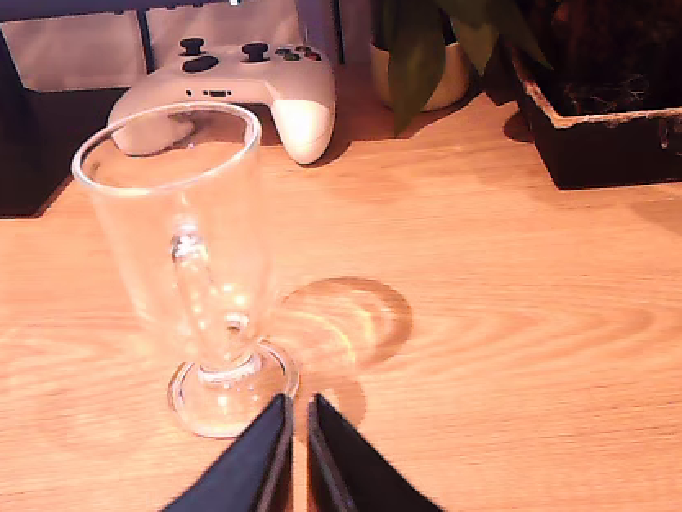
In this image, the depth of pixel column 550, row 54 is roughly 0.442 metres.
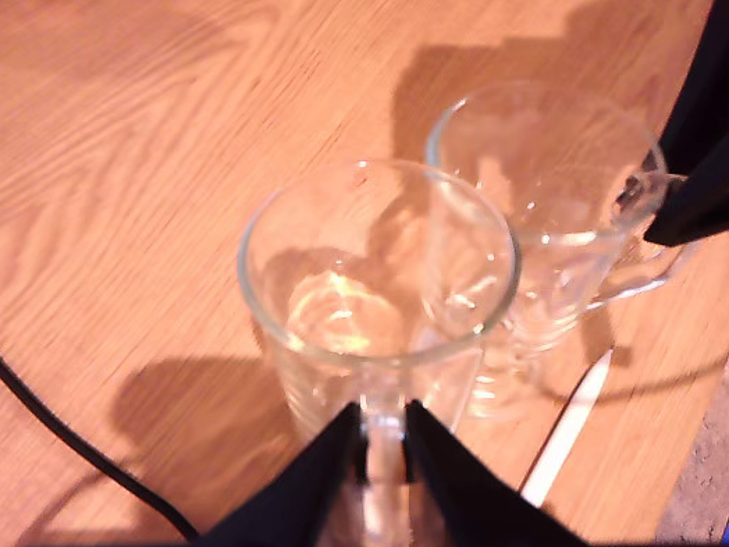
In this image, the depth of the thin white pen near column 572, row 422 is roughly 0.253 metres.
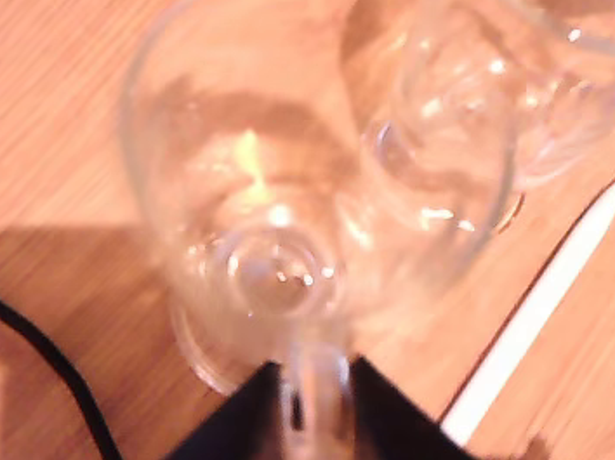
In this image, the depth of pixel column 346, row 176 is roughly 0.233 metres.
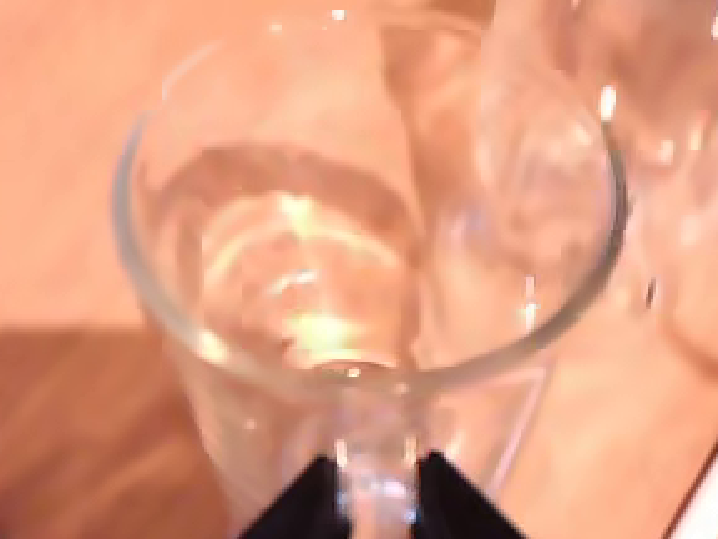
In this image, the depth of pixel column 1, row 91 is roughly 0.276 metres.
